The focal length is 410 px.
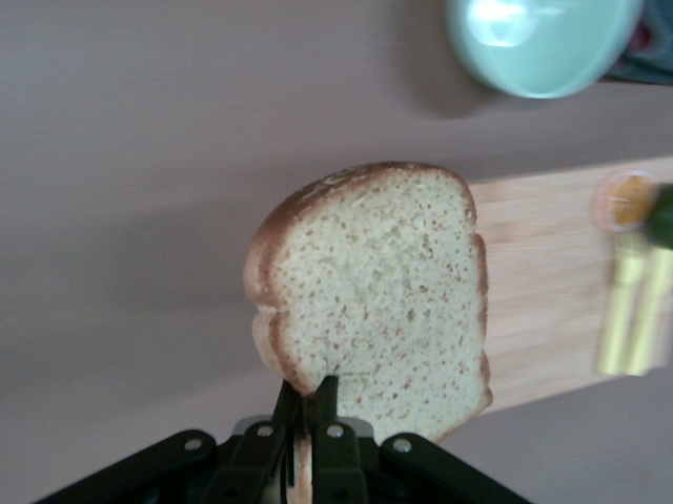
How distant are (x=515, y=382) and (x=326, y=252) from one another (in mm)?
346

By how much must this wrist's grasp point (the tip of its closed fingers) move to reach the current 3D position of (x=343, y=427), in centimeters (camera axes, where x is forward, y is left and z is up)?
(-4.5, -1.2, 0.9)

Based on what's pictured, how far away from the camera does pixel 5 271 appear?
0.276 metres

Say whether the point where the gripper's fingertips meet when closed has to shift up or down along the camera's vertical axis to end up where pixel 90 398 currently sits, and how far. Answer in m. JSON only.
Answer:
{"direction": "down", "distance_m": 0.055}

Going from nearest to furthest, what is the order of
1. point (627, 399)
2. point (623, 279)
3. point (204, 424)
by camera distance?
point (204, 424), point (623, 279), point (627, 399)

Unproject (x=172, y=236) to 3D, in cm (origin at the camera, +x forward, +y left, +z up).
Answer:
(29.6, 12.1, 1.2)

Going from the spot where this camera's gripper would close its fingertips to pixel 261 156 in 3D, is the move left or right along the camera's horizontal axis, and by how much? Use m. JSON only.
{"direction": "left", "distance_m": 0.045}

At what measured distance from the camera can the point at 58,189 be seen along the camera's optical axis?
0.268 meters

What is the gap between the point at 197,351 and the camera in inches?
12.93

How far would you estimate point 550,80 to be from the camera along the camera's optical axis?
0.950ft

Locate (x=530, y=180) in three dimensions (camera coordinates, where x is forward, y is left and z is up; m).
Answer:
(0.337, -0.159, 0.061)

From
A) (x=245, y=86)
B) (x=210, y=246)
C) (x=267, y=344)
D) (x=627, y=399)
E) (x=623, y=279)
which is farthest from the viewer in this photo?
(x=627, y=399)

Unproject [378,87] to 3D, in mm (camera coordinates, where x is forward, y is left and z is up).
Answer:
(297, -29, 122)

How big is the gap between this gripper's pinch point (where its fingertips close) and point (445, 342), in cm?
6.5

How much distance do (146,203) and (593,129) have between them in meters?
0.370

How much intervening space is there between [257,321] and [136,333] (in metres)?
0.208

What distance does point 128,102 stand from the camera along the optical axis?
262 mm

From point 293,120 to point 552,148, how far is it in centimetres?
22.3

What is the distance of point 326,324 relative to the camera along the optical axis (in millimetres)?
149

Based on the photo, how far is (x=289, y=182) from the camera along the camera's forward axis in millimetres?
304

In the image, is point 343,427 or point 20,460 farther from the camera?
point 20,460

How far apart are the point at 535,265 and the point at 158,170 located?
32.2 cm

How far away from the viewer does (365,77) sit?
0.292m

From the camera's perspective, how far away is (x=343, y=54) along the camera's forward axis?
0.932 ft

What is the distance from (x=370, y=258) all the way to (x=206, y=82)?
191 millimetres

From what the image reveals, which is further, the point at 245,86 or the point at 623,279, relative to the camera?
the point at 623,279

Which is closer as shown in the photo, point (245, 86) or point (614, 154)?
point (245, 86)
